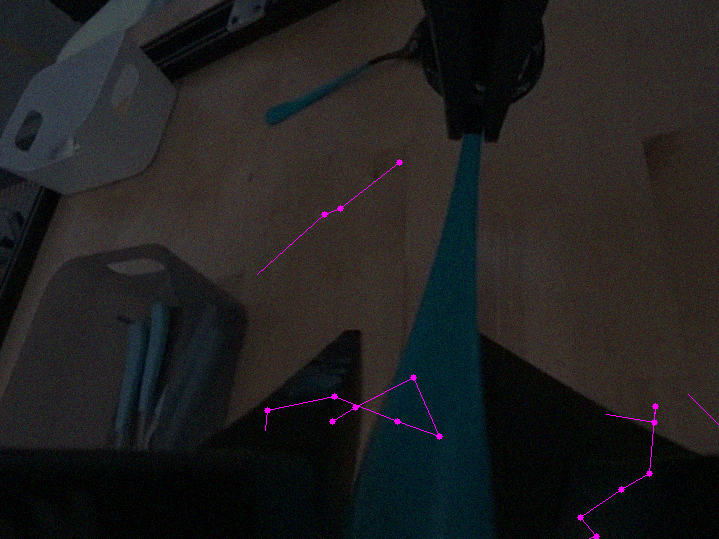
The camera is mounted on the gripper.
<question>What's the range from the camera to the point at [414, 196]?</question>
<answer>~32.7 centimetres.</answer>
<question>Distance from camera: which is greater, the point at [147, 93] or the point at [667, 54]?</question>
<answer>The point at [147, 93].</answer>
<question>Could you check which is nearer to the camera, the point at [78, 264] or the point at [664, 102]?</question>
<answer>The point at [664, 102].</answer>
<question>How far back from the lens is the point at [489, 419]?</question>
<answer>~8.3 centimetres.</answer>
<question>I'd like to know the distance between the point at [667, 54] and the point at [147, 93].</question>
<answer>~48.1 centimetres.</answer>
